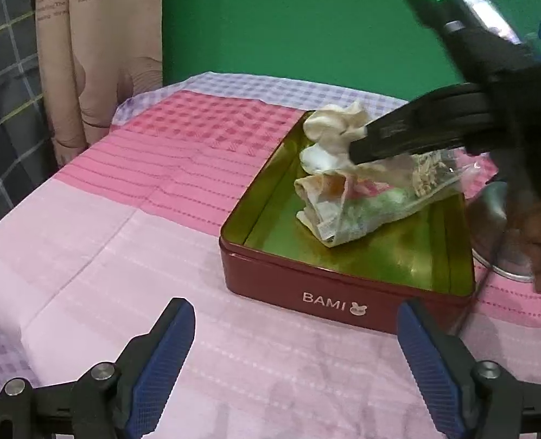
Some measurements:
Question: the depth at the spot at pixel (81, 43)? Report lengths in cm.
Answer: About 46 cm.

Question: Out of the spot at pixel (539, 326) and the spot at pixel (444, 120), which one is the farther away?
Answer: The spot at pixel (539, 326) is farther.

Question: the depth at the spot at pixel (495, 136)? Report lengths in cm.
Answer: The spot at pixel (495, 136) sits about 12 cm away.

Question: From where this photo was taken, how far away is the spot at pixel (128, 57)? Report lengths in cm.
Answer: 58 cm, roughly.

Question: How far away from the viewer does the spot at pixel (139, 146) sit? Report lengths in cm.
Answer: I'd say 42 cm.

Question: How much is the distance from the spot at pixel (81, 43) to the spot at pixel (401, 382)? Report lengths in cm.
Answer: About 65 cm.

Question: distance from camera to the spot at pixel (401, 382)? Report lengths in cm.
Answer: I'd say 19 cm.

